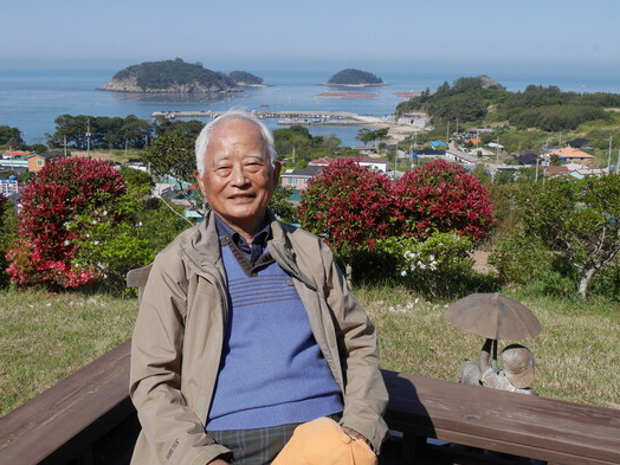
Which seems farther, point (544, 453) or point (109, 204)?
point (109, 204)

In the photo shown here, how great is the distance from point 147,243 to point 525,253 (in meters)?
4.35

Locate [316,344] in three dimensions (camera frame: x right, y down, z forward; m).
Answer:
(0.02, 0.27, 1.54)

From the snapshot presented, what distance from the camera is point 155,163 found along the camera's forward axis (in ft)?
34.6

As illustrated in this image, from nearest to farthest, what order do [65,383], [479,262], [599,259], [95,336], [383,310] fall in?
[65,383] < [95,336] < [383,310] < [599,259] < [479,262]

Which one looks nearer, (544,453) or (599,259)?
(544,453)

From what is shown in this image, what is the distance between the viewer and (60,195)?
18.2 feet

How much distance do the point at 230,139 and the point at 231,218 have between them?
21cm

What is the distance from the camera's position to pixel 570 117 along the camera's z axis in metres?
79.3

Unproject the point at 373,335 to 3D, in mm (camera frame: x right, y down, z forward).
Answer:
(167, 273, 1673)

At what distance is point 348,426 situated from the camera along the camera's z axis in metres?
1.42

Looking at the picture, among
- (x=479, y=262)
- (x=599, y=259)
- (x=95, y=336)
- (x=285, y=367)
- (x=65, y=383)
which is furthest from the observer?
(x=479, y=262)

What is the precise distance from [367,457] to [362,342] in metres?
0.38

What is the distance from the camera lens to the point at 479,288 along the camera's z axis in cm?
683

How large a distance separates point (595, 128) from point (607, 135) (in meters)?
3.75

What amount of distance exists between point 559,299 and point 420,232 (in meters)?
1.46

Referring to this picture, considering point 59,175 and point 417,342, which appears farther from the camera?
point 59,175

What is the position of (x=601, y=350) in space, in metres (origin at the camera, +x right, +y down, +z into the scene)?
(1.92, 0.78, 4.21)

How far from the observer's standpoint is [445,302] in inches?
227

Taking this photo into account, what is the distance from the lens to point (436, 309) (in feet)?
17.0

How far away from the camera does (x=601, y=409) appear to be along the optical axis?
6.13 feet

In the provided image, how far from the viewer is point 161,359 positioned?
143 cm

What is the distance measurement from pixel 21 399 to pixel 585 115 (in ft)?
280
